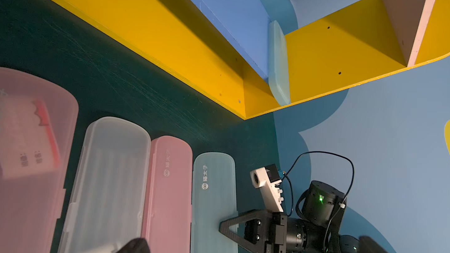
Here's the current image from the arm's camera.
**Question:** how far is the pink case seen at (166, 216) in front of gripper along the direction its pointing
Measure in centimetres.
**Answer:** Approximately 14.5 cm.

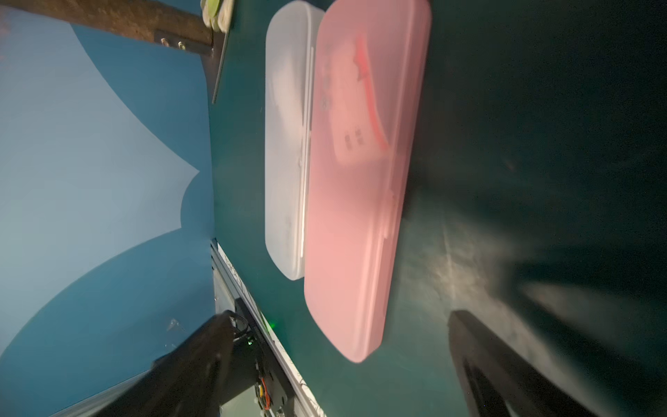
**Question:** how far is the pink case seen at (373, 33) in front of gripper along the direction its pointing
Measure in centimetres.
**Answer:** Approximately 8.1 cm.

